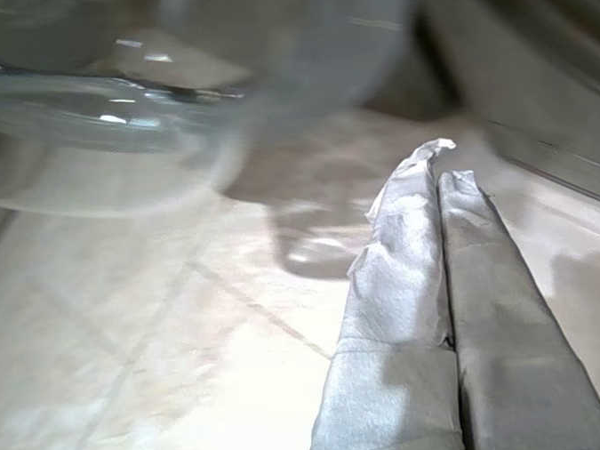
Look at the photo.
Identify the one closer to the camera: the spot at (261, 234) or the spot at (563, 102). Tell me briefly.
Going with the spot at (563, 102).
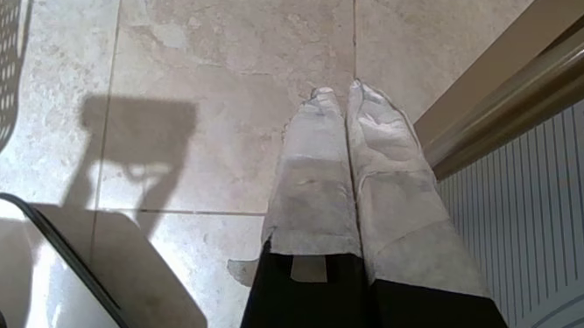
Identify the one closer to the camera: the spot at (407, 90) or the spot at (533, 263). Tell me briefly.
Going with the spot at (533, 263).
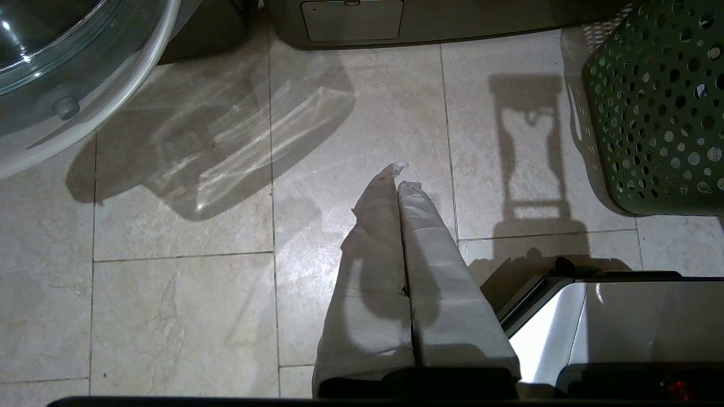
Identify the one closer to the camera: the spot at (51, 297) or the spot at (709, 171). Tell me briefly.
Going with the spot at (709, 171).
